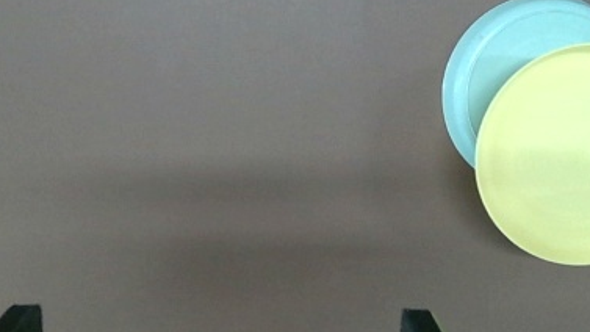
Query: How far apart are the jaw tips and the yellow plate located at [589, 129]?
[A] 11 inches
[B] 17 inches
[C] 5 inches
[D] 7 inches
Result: B
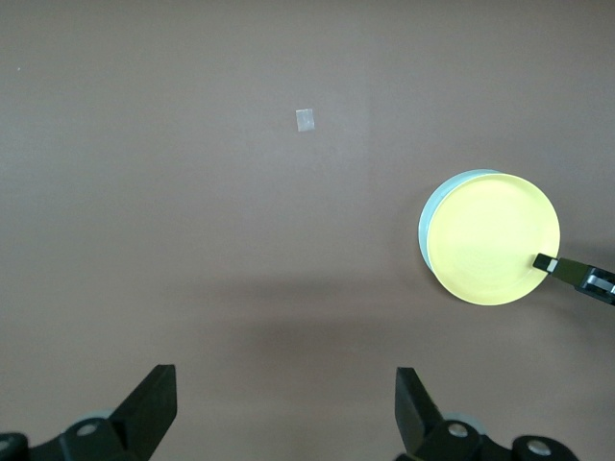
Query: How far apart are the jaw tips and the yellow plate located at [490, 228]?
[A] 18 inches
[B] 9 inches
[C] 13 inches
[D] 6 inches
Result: A
